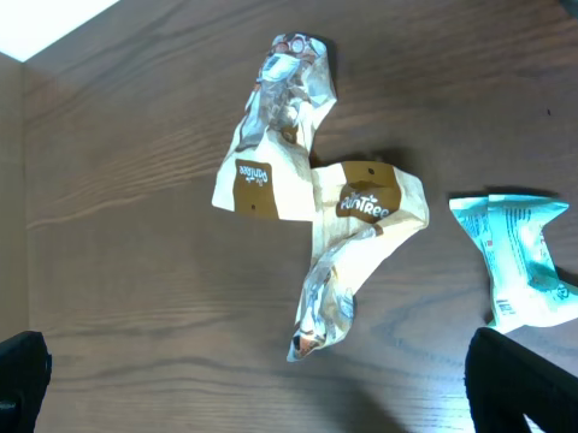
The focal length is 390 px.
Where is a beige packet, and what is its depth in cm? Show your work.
Pixel: (263, 188)
Endpoints: (261, 215), (297, 34)
Span in the image = √((297 - 261)² + (215 - 34)²) = 185 px
Physical span ≈ 21.9 cm
Depth = focal length × physical span / span in the image = 390 × 21.9 / 185 = 46.2 cm
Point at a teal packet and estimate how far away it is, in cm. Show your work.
Pixel: (501, 218)
Endpoints: (508, 194), (551, 325)
Span in the image = √((551 - 508)² + (325 - 194)²) = 138 px
Physical span ≈ 11.1 cm
Depth = focal length × physical span / span in the image = 390 × 11.1 / 138 = 31.4 cm
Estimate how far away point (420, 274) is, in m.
0.386
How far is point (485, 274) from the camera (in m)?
0.360
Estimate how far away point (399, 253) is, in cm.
39.9
